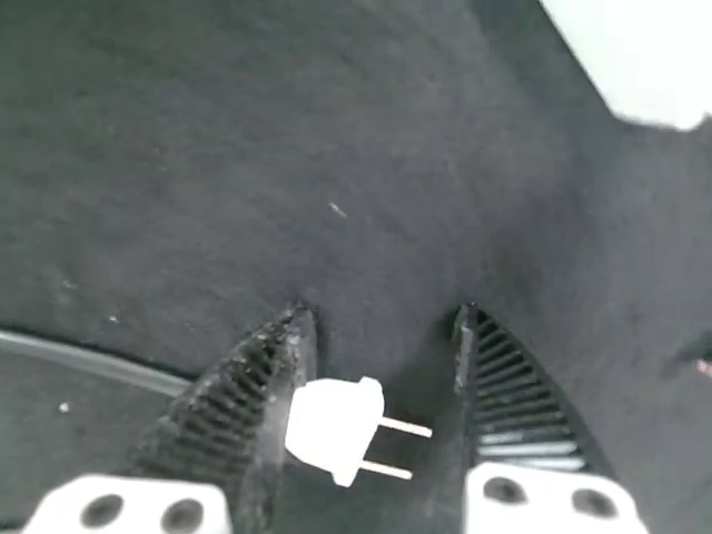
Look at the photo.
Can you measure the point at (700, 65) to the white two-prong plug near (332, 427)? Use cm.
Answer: 10.1
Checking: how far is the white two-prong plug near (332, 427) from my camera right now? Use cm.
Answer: 12.0
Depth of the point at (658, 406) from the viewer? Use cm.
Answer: 13.8
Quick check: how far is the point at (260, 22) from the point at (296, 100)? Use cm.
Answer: 1.4
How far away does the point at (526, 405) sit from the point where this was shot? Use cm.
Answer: 9.1
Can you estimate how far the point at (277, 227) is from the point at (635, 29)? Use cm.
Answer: 7.0
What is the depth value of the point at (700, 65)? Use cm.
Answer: 8.2
